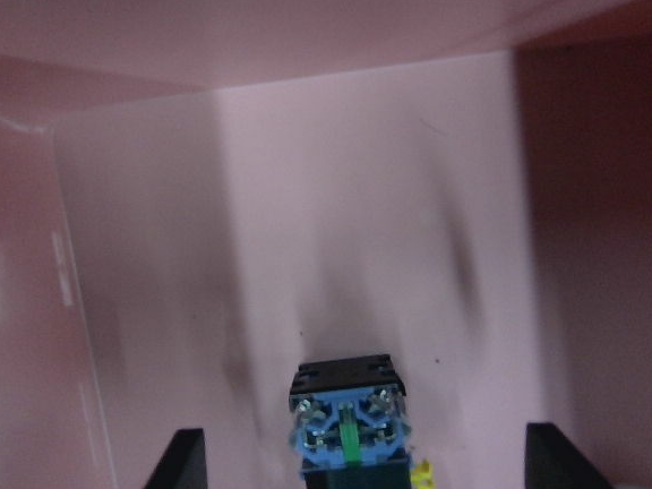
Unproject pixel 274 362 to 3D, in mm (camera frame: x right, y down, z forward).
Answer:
(-18, 41, 183)

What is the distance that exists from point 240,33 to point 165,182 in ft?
0.214

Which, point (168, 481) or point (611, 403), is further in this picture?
point (611, 403)

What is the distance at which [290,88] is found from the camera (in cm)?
17.3

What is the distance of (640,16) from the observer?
0.497ft

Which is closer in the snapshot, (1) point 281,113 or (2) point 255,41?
(2) point 255,41

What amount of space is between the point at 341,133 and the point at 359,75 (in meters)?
0.019

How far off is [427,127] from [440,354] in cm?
7.7

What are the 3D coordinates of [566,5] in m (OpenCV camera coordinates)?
(0.062, -0.062, 0.137)

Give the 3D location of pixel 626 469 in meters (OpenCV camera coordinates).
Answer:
(0.105, 0.079, 0.183)

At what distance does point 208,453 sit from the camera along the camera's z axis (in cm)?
18.7

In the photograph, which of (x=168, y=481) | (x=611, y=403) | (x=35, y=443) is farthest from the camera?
(x=611, y=403)

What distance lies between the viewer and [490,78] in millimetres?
171

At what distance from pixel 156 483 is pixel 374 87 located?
0.427 ft

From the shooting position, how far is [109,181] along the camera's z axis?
0.176 metres

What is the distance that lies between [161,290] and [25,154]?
0.061 m

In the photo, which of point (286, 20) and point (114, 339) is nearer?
point (286, 20)

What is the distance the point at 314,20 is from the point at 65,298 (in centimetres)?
12.2

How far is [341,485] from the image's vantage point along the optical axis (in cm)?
15.5

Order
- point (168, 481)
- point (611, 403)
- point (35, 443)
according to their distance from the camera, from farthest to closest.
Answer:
point (611, 403) → point (35, 443) → point (168, 481)

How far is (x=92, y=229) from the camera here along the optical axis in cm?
17.8

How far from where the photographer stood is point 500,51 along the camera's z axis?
17.0cm

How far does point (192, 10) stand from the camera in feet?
0.372
